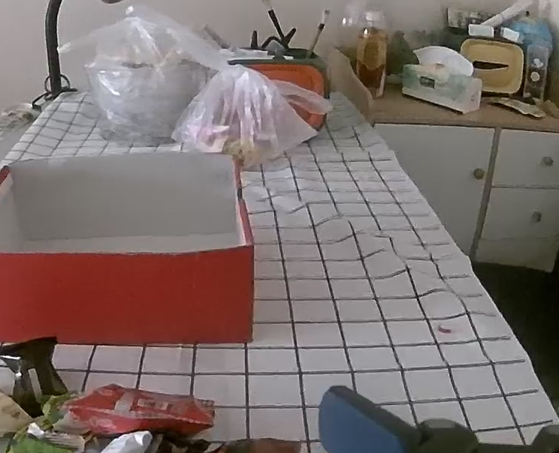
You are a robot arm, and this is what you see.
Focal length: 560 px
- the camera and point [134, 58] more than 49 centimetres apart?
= yes
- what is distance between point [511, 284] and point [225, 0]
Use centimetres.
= 92
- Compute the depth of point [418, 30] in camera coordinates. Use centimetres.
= 129
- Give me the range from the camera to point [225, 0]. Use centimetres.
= 124
